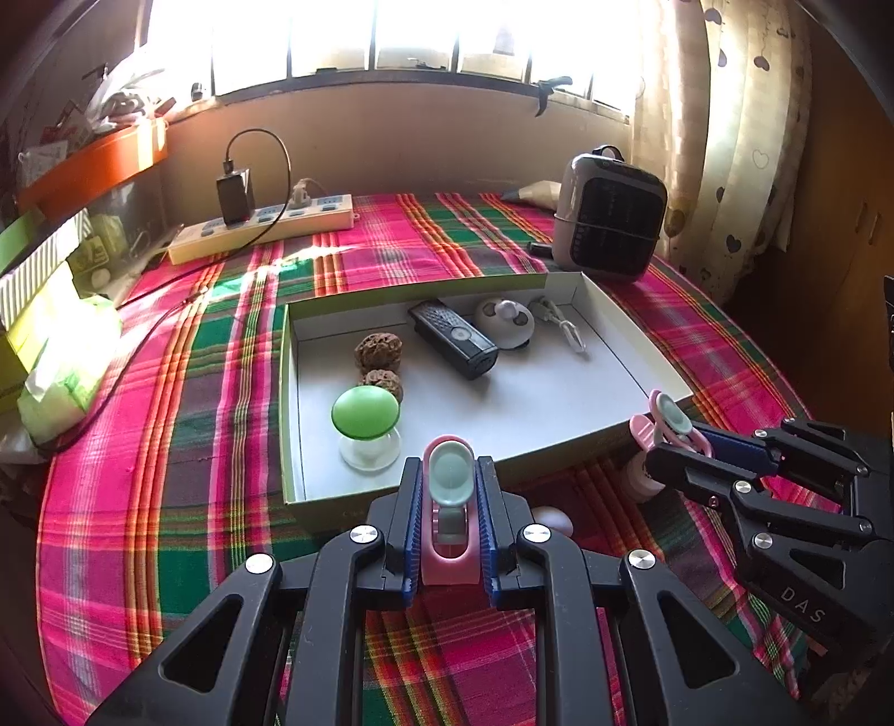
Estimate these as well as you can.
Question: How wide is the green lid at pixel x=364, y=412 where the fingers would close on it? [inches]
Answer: 1.3

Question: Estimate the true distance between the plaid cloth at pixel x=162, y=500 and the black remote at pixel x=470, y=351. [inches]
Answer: 8.4

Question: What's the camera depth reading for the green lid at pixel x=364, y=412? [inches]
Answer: 6.3

